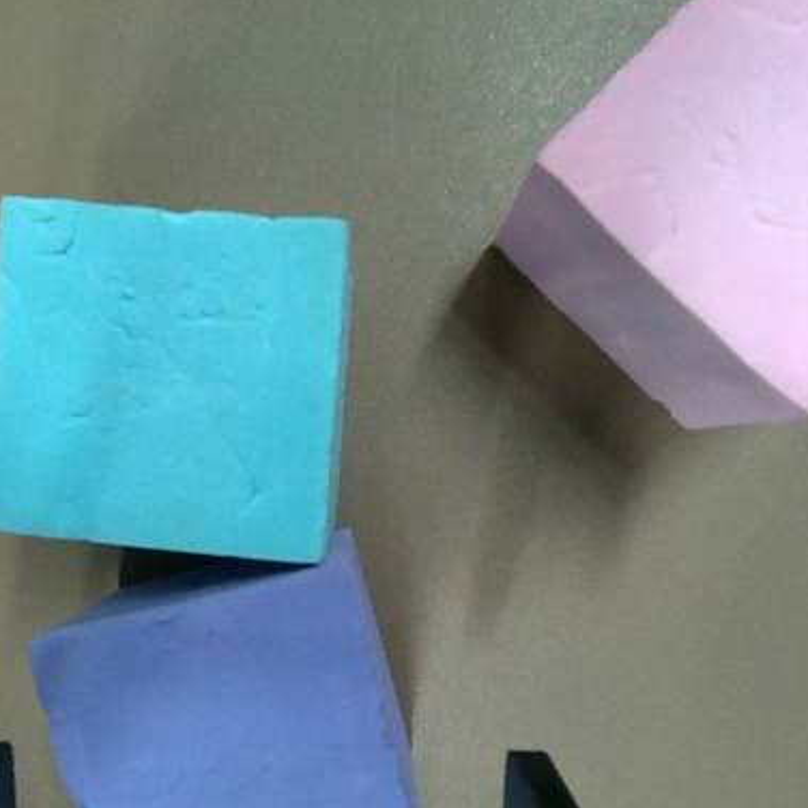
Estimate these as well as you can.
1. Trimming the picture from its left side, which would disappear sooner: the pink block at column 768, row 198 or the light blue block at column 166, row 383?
the light blue block
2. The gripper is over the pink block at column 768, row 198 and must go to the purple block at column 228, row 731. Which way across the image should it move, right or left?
left
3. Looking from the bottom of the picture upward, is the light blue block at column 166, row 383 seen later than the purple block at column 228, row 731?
yes
